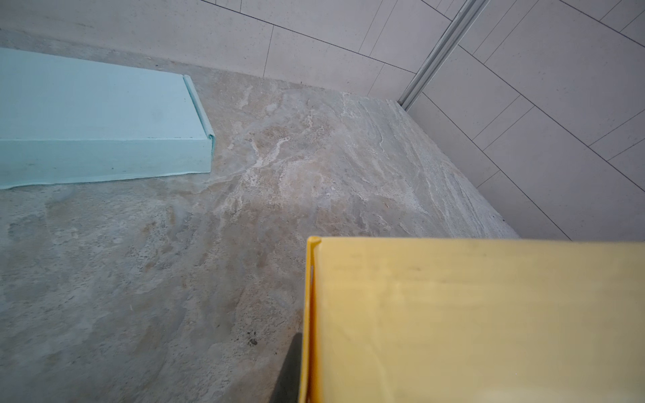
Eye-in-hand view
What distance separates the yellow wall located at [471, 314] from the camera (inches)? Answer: Roughly 2.2 inches from the viewpoint.
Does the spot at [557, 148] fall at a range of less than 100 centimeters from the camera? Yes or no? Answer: Yes
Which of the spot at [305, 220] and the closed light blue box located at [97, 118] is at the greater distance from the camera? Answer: I'd go with the spot at [305, 220].
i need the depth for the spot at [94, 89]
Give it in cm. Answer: Approximately 19.9 centimeters.
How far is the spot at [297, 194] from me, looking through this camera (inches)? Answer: Estimated at 11.3 inches.
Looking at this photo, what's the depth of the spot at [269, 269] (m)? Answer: Maybe 0.217 meters.
